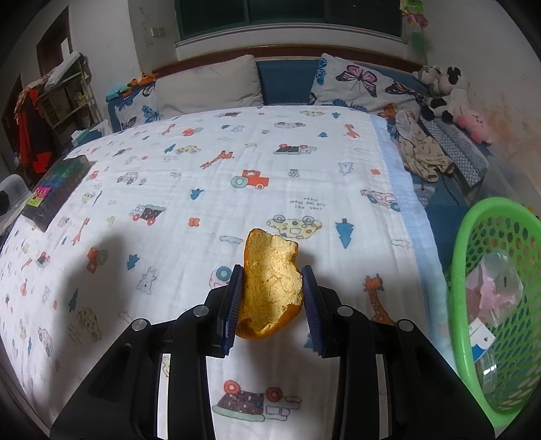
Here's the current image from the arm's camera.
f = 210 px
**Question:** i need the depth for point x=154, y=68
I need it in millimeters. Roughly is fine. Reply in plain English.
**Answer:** Roughly 1126 mm from the viewpoint.

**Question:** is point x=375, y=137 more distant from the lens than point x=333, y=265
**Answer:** Yes

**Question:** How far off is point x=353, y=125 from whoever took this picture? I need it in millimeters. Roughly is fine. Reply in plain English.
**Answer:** I'd estimate 328 mm.

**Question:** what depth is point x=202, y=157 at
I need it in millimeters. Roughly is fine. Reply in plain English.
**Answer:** Close to 285 mm.

